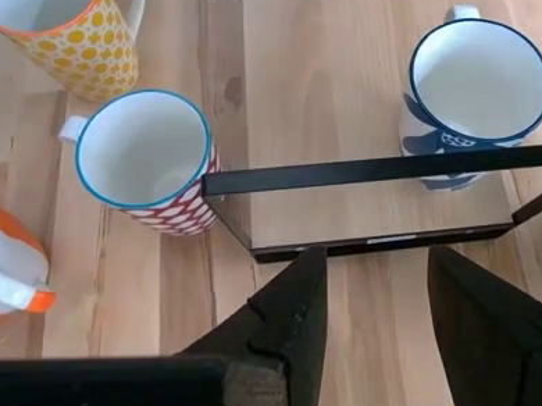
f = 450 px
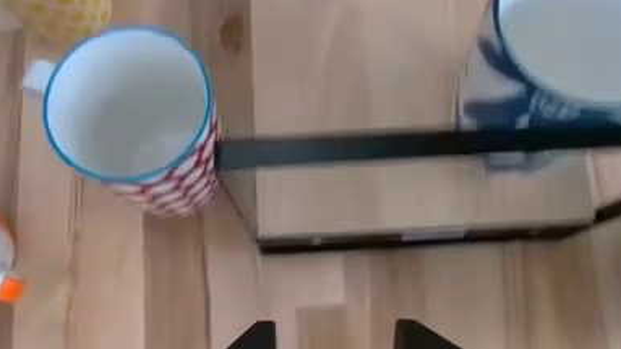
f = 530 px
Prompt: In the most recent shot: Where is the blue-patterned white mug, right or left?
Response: right

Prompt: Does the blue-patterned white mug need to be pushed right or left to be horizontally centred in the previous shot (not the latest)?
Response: left

